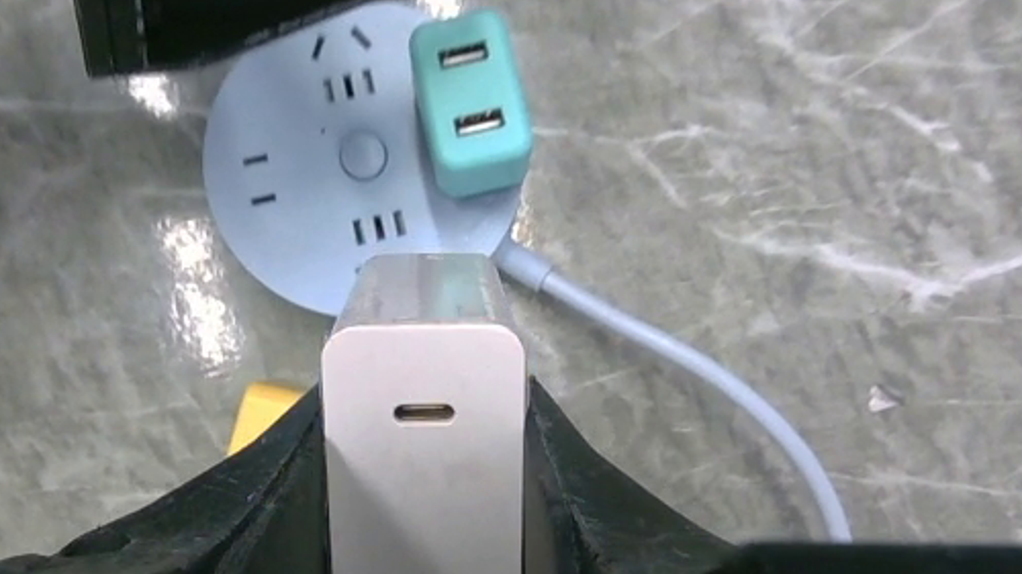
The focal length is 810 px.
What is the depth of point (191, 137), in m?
0.278
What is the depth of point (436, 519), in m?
0.120
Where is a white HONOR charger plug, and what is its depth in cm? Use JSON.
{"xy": [424, 464], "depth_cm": 11.8}
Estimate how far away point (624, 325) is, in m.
0.253
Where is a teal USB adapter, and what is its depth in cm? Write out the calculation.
Location: (471, 103)
Edges: (449, 18), (492, 193)
Apparent span = √((492 - 449)² + (193 - 18)²) = 180 px
Actual span ≈ 4.8 cm
Distance = focal length × actual span / apparent span = 810 × 4.8 / 180 = 21.6 cm
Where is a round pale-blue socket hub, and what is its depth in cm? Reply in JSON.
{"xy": [301, 178], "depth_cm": 24.8}
